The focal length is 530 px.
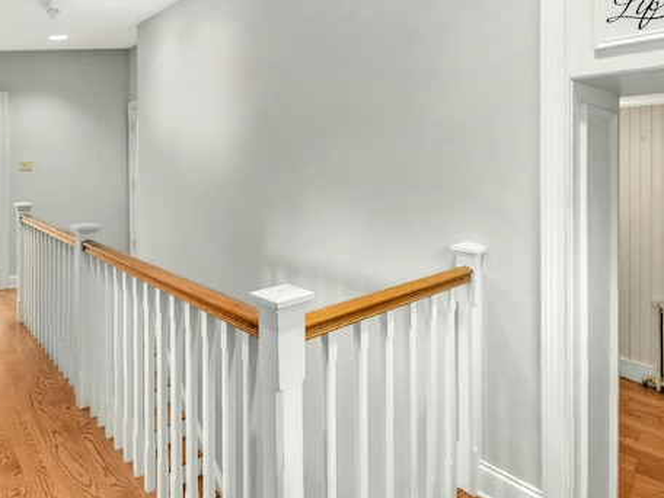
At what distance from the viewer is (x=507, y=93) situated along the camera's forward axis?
203 centimetres

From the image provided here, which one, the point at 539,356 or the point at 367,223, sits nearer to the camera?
the point at 539,356

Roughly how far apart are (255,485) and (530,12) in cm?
218

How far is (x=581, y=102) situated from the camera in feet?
6.03

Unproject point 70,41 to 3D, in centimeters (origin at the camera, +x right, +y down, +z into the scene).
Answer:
(-265, -210, 528)

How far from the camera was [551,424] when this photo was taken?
1940 millimetres

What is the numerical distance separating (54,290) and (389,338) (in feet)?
8.04

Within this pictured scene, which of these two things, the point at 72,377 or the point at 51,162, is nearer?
the point at 72,377

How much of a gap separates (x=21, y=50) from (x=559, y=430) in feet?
19.7

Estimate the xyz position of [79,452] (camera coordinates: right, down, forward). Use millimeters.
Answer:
(-1117, 897, 2339)

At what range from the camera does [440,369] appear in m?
2.15

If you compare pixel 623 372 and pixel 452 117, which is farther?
pixel 623 372

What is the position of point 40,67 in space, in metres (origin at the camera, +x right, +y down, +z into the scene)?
(-3.13, -1.95, 5.60)

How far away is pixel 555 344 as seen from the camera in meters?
1.91

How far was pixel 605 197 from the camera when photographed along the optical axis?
6.61ft

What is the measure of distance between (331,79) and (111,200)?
4.23m

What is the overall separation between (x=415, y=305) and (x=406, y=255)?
2.03 ft

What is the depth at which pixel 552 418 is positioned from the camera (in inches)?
76.1

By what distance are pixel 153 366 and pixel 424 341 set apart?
44.1 inches

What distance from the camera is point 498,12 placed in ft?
6.69

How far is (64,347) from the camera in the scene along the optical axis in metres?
3.10

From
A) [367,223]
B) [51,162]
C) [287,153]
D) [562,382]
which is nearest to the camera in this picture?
[562,382]

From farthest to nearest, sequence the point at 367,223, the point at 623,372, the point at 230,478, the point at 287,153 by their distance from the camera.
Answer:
the point at 623,372 → the point at 287,153 → the point at 367,223 → the point at 230,478
